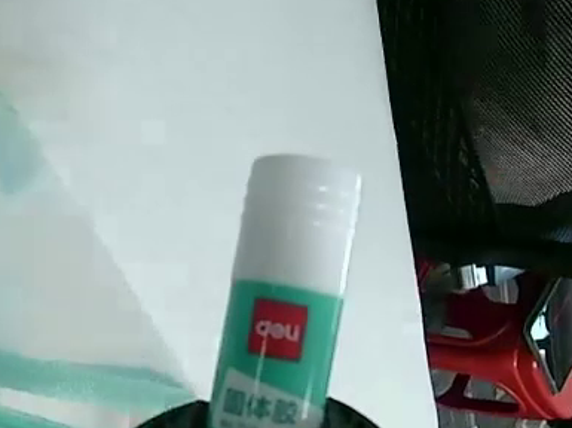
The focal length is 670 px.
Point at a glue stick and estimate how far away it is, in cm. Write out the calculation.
Position in the image: (300, 207)
Endpoints: (211, 400), (320, 420)
Size in pixels = sqrt((320 - 211)**2 + (420 - 400)**2) = 111 px
Real size ~ 2.2 cm
Depth = focal length * real size / size in pixels = 670 * 2.2 / 111 = 13.3 cm
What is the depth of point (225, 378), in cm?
13.1
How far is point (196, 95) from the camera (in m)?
0.394
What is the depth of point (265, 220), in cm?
13.3
